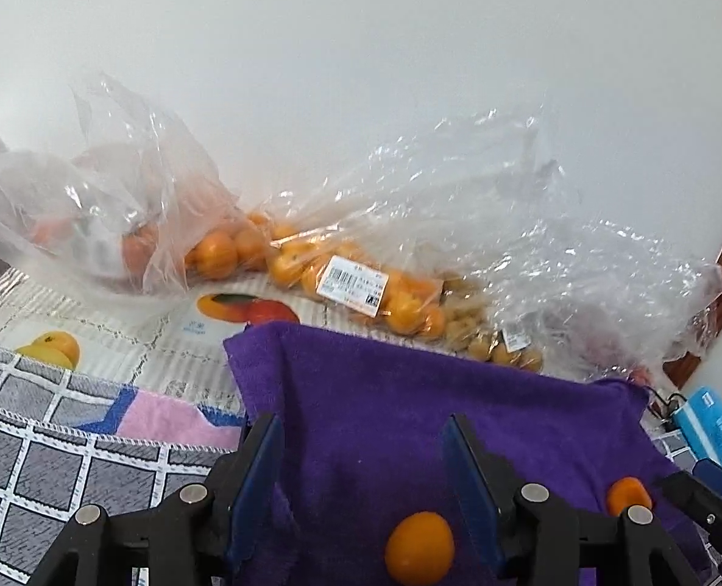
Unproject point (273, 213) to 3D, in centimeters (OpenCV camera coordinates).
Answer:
(-8.3, -7.7, 34.7)

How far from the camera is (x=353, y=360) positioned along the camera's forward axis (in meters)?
0.238

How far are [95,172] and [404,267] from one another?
26.0cm

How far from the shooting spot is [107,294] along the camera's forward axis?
0.811 ft

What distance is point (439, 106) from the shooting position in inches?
13.61

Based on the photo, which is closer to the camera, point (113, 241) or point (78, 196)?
point (78, 196)

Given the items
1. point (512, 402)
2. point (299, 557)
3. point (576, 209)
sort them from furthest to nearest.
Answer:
point (576, 209), point (512, 402), point (299, 557)

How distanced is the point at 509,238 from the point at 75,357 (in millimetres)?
378

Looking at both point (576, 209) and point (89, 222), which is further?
point (576, 209)

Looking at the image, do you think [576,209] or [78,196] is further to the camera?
[576,209]

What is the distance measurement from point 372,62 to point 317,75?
0.056 meters

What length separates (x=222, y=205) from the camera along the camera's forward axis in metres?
0.288

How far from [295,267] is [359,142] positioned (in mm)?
145

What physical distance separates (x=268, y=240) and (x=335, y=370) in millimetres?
161

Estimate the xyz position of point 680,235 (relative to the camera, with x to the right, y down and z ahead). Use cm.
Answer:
(50.4, -10.6, 42.7)

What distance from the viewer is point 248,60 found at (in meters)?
0.309

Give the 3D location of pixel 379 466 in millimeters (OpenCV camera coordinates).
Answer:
(10, 99, 198)

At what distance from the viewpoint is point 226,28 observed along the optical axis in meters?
0.288

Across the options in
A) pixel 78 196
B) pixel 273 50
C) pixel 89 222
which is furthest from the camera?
pixel 273 50

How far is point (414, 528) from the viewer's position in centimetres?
14.3

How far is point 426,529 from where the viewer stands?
143mm

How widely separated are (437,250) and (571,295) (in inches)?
5.37

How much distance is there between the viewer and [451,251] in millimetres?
347
